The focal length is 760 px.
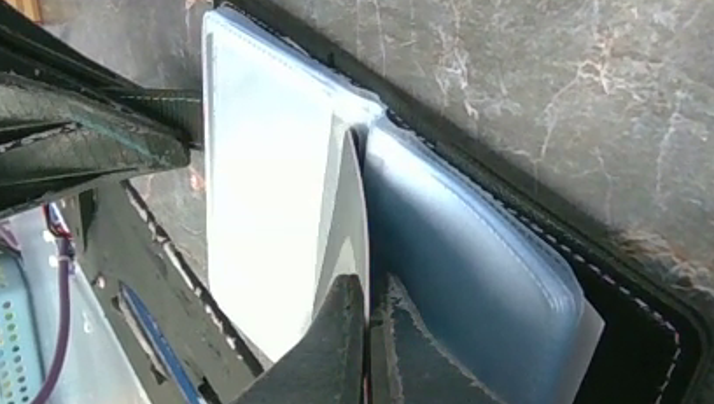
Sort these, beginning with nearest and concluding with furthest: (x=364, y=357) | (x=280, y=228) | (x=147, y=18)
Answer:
(x=364, y=357), (x=280, y=228), (x=147, y=18)

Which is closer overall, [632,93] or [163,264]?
[632,93]

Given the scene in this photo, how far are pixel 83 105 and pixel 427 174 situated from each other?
139 millimetres

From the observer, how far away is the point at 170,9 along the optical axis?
0.858 ft

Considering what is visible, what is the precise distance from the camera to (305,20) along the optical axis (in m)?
0.181

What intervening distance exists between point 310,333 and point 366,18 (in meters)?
0.076

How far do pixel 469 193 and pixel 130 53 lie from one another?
0.735ft

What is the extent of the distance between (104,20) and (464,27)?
0.822ft

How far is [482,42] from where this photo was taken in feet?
0.426

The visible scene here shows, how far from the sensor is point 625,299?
0.109 m

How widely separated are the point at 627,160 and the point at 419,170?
0.041m

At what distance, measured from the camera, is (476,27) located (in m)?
0.130

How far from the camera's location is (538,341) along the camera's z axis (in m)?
0.119

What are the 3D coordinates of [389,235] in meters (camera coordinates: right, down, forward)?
(0.007, 0.006, 0.148)

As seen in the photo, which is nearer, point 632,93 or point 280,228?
point 632,93

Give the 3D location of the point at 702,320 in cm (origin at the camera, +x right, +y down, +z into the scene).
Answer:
(4.8, 1.6, 10.2)

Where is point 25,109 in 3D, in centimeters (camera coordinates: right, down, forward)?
(-10.1, -2.8, 23.2)

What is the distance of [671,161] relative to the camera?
10.2cm

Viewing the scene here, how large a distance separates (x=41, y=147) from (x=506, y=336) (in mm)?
177

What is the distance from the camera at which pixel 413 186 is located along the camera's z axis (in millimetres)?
140

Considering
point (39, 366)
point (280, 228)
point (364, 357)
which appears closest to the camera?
point (364, 357)

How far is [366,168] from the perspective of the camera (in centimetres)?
15.2

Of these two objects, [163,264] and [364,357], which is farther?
[163,264]
